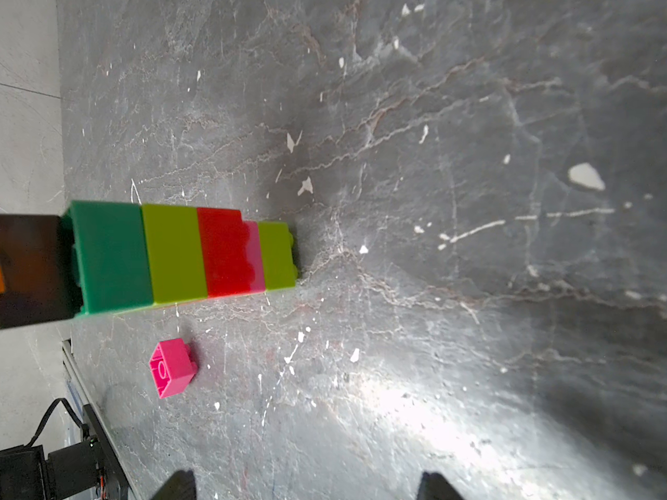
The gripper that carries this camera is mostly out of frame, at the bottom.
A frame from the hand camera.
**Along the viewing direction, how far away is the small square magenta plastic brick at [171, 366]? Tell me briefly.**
It's roughly 26.5 centimeters from the lens.

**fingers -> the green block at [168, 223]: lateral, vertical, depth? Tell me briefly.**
Estimate: 5.2 centimeters left, 5.2 centimeters up and 5.8 centimeters forward.

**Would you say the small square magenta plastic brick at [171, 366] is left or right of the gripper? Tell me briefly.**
I'm going with left.

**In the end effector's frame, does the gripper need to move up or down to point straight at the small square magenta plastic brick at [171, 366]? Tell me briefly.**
Move the gripper down.

